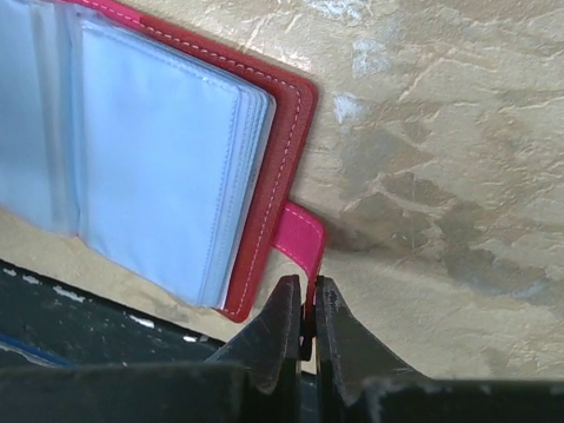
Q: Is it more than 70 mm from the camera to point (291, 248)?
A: Yes
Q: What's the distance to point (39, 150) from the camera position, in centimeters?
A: 17.8 cm
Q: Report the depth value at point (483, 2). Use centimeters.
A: 10.9 cm
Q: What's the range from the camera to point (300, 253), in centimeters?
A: 16.1 cm
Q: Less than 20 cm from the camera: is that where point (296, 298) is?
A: Yes
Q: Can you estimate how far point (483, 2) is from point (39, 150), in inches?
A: 6.2 in
